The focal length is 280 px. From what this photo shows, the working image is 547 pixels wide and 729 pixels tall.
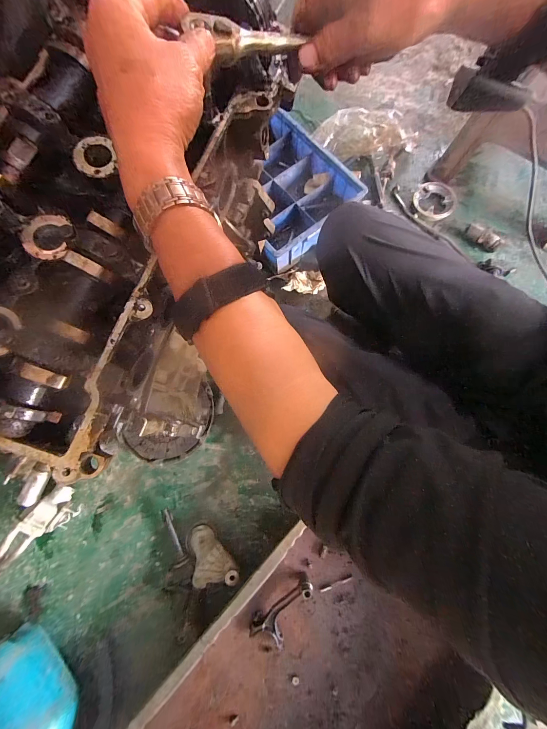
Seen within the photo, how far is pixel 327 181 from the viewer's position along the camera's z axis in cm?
78.3

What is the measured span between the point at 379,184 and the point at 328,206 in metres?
0.20

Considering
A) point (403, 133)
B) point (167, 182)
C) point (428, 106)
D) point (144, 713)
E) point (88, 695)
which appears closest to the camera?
point (167, 182)

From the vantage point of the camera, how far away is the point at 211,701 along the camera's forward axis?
0.59m

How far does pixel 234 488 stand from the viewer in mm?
677

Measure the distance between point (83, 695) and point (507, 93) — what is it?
45.75 inches

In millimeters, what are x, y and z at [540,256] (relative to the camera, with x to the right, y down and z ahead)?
(736, -298, 766)

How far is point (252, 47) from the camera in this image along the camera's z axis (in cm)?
22.8

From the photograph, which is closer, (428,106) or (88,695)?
(88,695)

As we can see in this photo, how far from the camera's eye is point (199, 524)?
64.1 cm

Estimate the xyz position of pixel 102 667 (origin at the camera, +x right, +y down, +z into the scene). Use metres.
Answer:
(-0.368, 0.651, 0.596)

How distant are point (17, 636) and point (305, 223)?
114.0 centimetres

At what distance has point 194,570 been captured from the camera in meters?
0.60

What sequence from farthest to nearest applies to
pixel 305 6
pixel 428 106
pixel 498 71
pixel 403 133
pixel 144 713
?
pixel 428 106 > pixel 403 133 > pixel 144 713 > pixel 498 71 > pixel 305 6

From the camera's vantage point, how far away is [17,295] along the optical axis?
0.22m

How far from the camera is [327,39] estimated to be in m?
0.23

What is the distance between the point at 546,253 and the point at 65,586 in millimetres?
1475

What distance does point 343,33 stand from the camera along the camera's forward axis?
0.22 metres

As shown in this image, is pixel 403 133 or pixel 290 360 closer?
pixel 290 360

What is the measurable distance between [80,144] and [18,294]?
0.14 meters

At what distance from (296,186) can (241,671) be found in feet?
3.98

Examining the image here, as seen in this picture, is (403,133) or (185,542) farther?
(403,133)

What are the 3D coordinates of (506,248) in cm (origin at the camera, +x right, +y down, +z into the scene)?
(66.1, -33.0, 78.7)
